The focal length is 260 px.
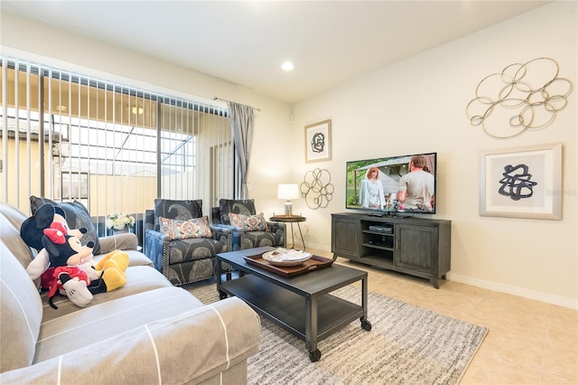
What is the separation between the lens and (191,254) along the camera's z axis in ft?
8.77

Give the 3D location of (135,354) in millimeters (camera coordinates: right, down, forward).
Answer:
(-385, 405, 641)

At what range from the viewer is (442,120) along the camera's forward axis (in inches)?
121

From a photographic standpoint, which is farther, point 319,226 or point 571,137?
point 319,226

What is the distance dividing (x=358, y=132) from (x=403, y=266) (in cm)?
205

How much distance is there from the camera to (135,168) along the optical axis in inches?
135

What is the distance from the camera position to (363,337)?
182 cm

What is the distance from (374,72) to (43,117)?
415 cm

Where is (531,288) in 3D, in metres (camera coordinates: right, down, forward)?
(2.37, 0.94, 2.51)

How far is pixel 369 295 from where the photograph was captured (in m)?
2.56

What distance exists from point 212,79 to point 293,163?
2031mm

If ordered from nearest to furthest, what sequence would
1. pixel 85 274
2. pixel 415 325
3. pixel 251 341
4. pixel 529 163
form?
pixel 251 341, pixel 85 274, pixel 415 325, pixel 529 163

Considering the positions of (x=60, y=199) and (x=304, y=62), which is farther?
(x=304, y=62)

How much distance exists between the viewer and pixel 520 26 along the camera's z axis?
2562mm

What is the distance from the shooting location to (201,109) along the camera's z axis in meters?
4.08

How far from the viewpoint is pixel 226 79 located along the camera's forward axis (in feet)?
13.2

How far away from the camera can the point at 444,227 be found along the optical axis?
2.83 meters

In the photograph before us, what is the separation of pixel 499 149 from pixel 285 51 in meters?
2.64

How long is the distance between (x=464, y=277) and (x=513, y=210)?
0.90 m

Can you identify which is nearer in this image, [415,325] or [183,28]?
[415,325]

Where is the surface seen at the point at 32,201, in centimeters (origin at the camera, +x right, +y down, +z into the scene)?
(-182, 7, 182)

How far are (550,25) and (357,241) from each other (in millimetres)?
2904

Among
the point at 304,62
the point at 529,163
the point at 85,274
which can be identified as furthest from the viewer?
the point at 304,62
